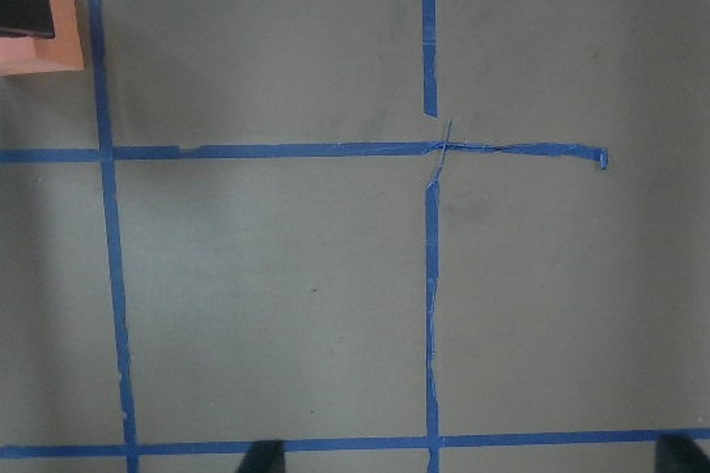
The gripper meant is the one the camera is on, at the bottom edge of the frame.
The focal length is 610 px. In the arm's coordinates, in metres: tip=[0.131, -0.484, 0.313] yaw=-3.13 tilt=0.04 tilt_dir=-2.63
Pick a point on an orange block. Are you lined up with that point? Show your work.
Orange block: at (24, 55)
Going straight down, the gripper lands at: (426, 274)
Gap right in the image ≈ -0.252 m
Gap up in the image ≈ 0.157 m
Image right, in the arm's axes = (cos(yaw), sin(yaw)) = (cos(-3.13), sin(-3.13)) = (-1.000, -0.012)
Image up, in the arm's axes = (-sin(yaw), cos(yaw)) = (0.012, -1.000)
Move = gap right · image right + gap up · image up = -0.252 · (-1.000, -0.012) + 0.157 · (0.012, -1.000) = (0.254, -0.154) m
Goal = tip + move = (0.131, -0.484) + (0.254, -0.154) = (0.385, -0.638) m
Distance to move = √(0.254² + (-0.154)²) = 0.297 m
Lined up (within 0.02 m)? 0.297 ≥ 0.02, so no
